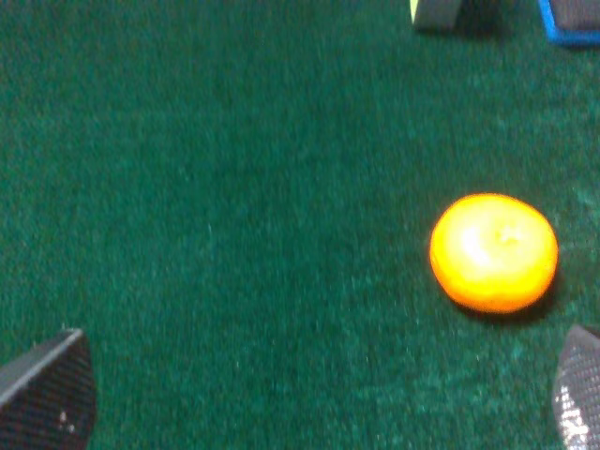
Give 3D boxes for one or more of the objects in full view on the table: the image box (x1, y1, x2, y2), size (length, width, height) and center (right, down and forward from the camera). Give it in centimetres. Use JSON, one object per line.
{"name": "orange tangerine", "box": [429, 193, 559, 313], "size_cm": [7.0, 6.9, 5.6], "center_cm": [11.7, 2.1, 36.1]}

